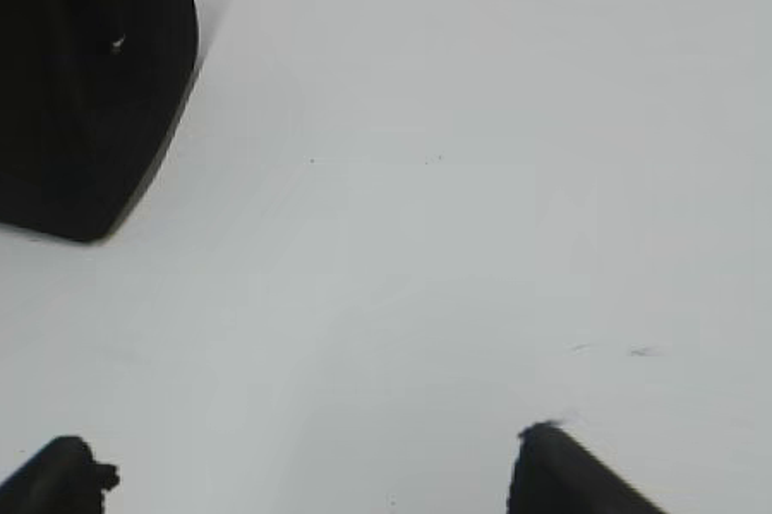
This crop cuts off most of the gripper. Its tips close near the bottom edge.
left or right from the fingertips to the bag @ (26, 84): Left
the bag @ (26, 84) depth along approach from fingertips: 271 mm
